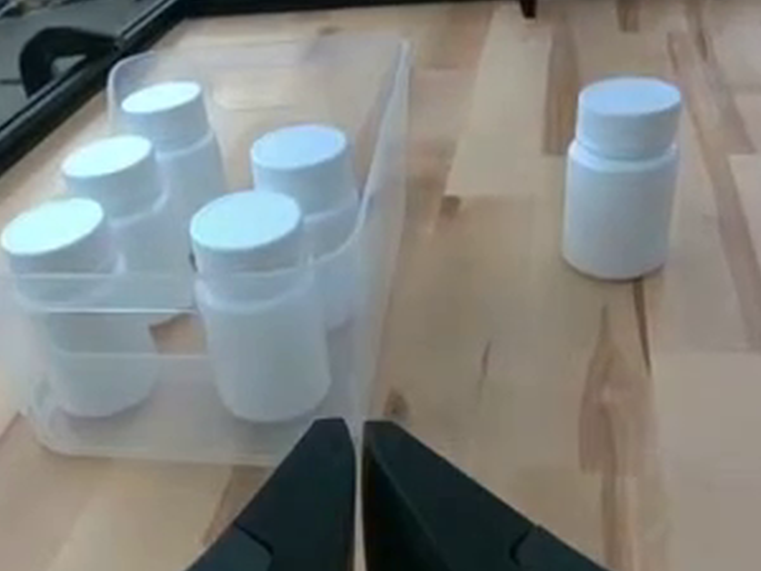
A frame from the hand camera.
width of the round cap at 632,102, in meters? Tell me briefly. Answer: Roughly 0.034 metres.
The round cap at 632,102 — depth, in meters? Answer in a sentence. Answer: The depth is 0.295 metres.
